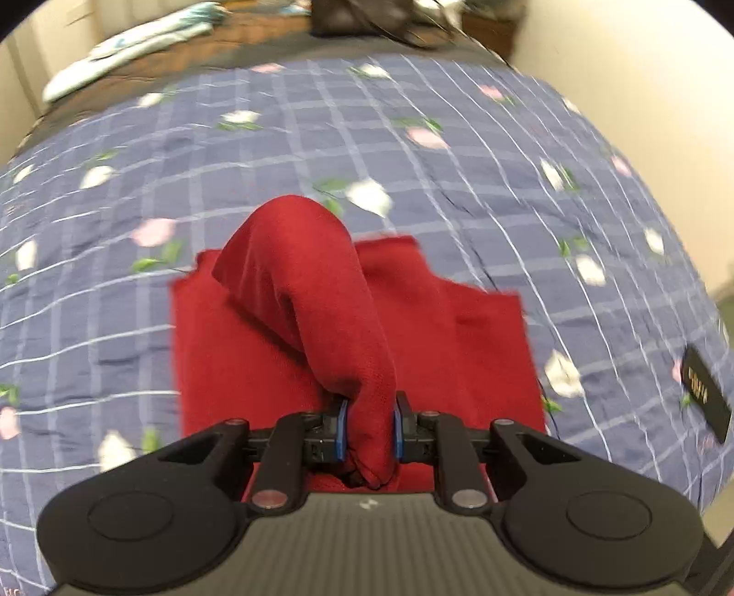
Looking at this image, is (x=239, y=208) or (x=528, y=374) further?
(x=239, y=208)

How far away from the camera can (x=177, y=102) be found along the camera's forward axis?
17.39 inches

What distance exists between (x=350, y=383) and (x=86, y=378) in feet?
1.031

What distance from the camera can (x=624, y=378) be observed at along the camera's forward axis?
11.91 inches

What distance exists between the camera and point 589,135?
516mm

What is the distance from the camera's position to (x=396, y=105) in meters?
0.466

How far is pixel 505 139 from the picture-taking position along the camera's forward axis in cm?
45.7

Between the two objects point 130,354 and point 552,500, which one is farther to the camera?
point 130,354

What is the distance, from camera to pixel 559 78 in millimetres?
1173

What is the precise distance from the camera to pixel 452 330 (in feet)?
0.923

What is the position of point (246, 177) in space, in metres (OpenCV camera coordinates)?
(-0.153, -0.175, 0.376)

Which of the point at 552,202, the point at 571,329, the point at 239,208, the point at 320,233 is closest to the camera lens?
the point at 320,233

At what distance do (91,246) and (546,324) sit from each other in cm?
55.8

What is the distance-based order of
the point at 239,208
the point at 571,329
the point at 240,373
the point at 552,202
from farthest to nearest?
the point at 552,202 → the point at 239,208 → the point at 571,329 → the point at 240,373

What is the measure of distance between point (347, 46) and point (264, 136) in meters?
0.502

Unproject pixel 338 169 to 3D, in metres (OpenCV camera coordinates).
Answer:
(-0.039, -0.184, 0.390)

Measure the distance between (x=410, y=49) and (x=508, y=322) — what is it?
777 millimetres

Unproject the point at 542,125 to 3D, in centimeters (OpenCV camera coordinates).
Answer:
(32.2, -36.2, 50.2)

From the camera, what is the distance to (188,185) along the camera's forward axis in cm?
36.4

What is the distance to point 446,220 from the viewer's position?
0.375 metres

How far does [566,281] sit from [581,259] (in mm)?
52

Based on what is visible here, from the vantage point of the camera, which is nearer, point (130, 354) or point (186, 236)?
point (130, 354)

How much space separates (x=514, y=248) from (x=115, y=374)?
0.453 meters
